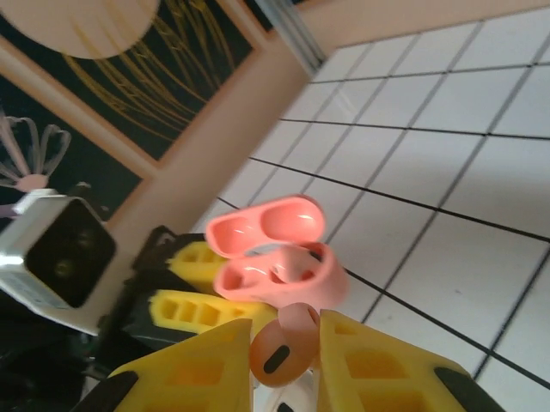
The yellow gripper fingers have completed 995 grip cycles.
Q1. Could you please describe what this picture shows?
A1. Yellow gripper fingers hold a small pink earbud in front of an open pink earbud case, with a white tiled surface and dark floral pictures in the background.

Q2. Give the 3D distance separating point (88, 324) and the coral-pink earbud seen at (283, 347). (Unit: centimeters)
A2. 14.0

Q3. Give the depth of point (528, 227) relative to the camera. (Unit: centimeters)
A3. 27.7

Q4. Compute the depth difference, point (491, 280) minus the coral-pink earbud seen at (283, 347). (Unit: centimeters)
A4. 18.7

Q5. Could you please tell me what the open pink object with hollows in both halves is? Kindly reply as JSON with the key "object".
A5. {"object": "earbud case"}

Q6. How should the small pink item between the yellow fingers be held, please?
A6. Gently, without squeezing hard.

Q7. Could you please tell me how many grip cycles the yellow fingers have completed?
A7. 995 grip cycles

